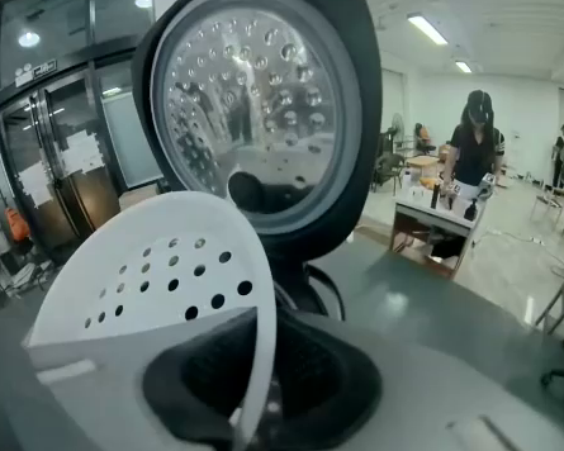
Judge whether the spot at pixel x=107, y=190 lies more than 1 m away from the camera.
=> yes
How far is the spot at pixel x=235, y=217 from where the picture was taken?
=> roughly 0.12 m
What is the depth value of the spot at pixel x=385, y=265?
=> roughly 1.45 m
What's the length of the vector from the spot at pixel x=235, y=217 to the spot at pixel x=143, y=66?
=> roughly 0.20 m
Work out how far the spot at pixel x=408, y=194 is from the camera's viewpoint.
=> roughly 1.29 m
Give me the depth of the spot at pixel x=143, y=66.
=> roughly 0.13 m
